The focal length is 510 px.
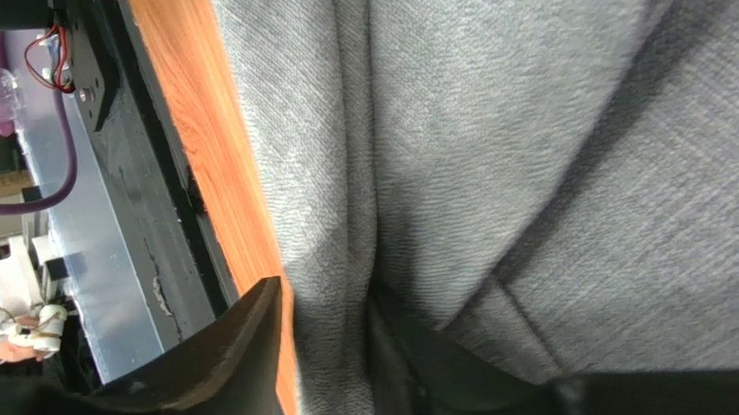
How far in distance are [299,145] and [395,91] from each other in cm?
2.7

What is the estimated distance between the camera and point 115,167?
335 millimetres

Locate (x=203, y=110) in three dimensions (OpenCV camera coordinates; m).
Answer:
(-0.073, -0.042, 0.220)

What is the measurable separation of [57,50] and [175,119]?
0.606 ft

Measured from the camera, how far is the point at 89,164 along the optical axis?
401mm

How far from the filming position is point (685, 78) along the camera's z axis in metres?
0.083

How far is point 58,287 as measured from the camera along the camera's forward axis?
71.8 centimetres

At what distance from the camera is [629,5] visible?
8.4cm

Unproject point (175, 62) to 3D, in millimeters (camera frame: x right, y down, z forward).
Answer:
(-90, -67, 233)

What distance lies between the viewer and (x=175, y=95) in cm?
24.2

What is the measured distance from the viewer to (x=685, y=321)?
0.298 ft

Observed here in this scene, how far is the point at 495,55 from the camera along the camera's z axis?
4.14 inches

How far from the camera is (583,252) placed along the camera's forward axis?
0.102 m

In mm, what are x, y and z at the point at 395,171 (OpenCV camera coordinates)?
(6, -9, 131)

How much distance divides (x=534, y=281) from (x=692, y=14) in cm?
5.6

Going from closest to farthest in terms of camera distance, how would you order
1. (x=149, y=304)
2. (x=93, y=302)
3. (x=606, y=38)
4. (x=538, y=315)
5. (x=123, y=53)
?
1. (x=606, y=38)
2. (x=538, y=315)
3. (x=123, y=53)
4. (x=149, y=304)
5. (x=93, y=302)

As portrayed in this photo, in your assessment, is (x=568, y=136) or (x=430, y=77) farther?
(x=430, y=77)

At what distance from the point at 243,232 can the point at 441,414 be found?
0.183 m

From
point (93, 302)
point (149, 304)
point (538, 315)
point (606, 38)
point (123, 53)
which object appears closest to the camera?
point (606, 38)

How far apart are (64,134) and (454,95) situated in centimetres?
37.6

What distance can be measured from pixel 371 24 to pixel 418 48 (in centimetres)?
1.6

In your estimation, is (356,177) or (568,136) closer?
(568,136)
